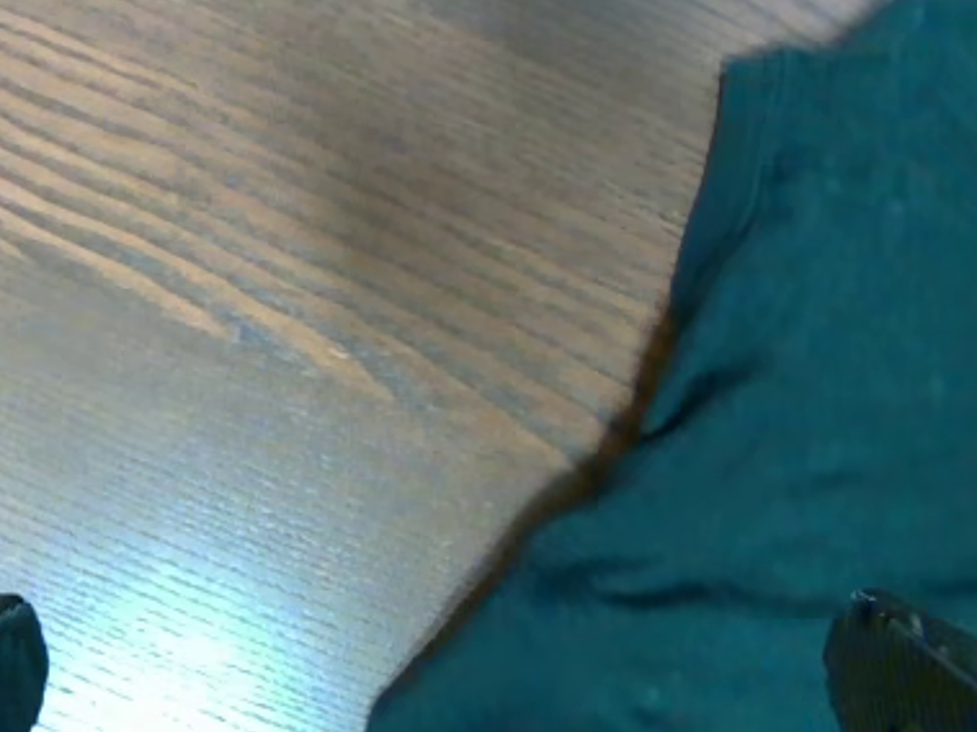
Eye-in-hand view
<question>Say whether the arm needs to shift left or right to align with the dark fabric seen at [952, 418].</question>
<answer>Should be right.</answer>
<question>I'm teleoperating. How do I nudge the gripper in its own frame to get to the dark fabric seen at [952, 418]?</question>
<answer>Shift 20.2 cm right, 9.9 cm down and 21.1 cm forward.</answer>
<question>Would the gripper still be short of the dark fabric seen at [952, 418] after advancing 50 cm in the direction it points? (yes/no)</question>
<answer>no</answer>
